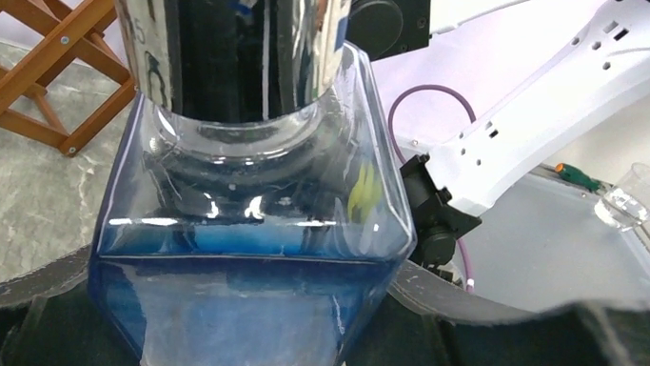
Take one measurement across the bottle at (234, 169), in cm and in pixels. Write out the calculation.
Real span ≈ 5.7 cm
Edges: (112, 169), (397, 169)
Apparent span = 397 - 112 = 285 px
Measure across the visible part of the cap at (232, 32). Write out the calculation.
Real span ≈ 3.5 cm
Edges: (123, 32), (344, 32)
Apparent span = 344 - 123 = 221 px
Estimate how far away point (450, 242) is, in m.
0.388
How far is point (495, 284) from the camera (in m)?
0.524
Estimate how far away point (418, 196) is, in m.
0.392
